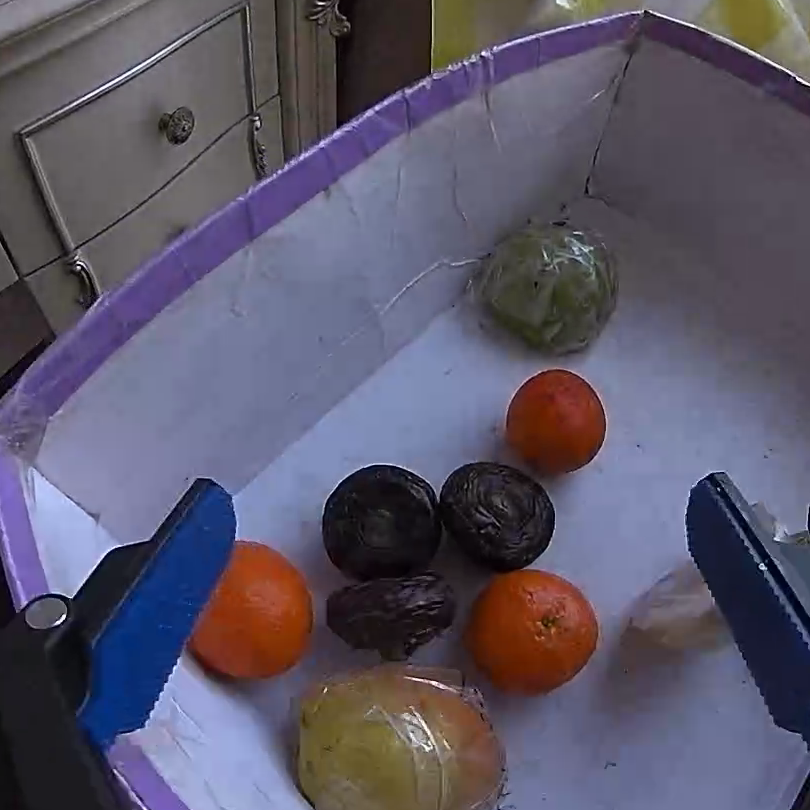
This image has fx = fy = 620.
camera-to-wrapped yellow fruit located at column 397, row 752 distance:
13.2 centimetres
camera depth of the wrapped green fruit located at column 546, row 286:
25.6 centimetres
the wrapped green fruit located at column 546, row 286 span across:
6.0 centimetres
direct distance the wrapped green fruit located at column 546, row 286–the wrapped yellow fruit located at column 397, row 752:
18.5 centimetres
